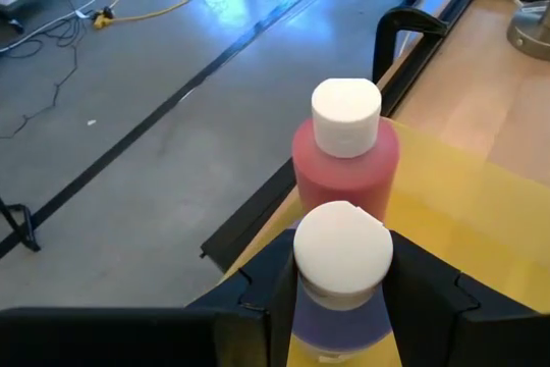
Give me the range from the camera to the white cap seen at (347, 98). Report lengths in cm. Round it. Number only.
13
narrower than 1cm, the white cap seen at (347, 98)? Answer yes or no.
no
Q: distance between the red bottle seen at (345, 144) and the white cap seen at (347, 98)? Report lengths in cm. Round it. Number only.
2
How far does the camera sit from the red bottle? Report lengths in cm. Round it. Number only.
13
